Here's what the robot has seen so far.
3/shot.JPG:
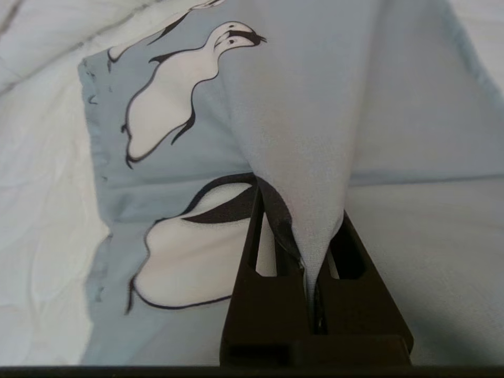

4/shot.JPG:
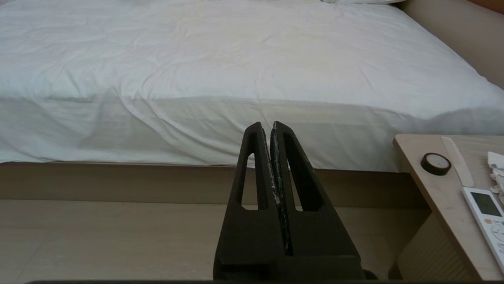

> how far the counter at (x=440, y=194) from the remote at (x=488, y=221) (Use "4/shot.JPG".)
~87 mm
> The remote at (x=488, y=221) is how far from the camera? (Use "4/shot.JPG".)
It's about 485 mm away.
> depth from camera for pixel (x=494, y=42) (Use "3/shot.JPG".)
Depth: 539 mm.
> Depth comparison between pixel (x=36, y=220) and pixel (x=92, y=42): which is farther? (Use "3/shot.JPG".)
The farther one is pixel (x=92, y=42).
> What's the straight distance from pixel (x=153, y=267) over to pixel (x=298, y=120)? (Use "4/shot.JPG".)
About 690 mm apart.
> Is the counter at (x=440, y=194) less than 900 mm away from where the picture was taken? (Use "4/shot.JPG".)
Yes.
